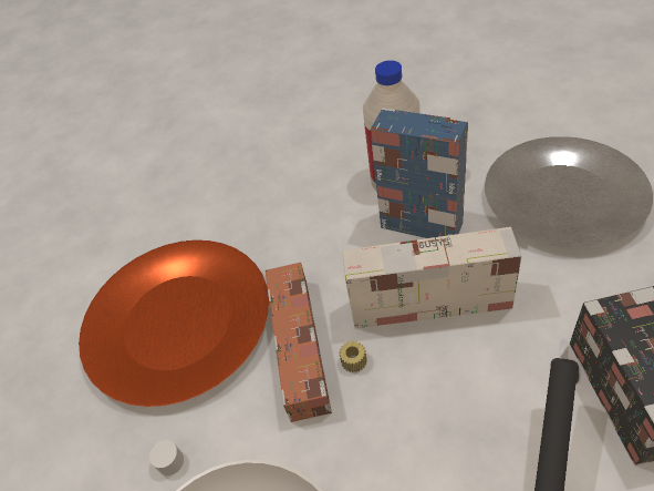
**Question:** Depth reading at the gear at (355, 361), in cm?
**Answer:** roughly 61.3 cm

**Question:** What is the Euclidean distance between the plate at (174, 323) and the box at (297, 344), in cm?
**Answer:** roughly 17.2 cm

**Question:** Which one is deeper in the image, the point at (299, 400) or the point at (367, 201)?
**Answer:** the point at (367, 201)

**Question:** Is the separation between the plate at (174, 323) and the camera under 51 cm? (yes/no)
**Answer:** no

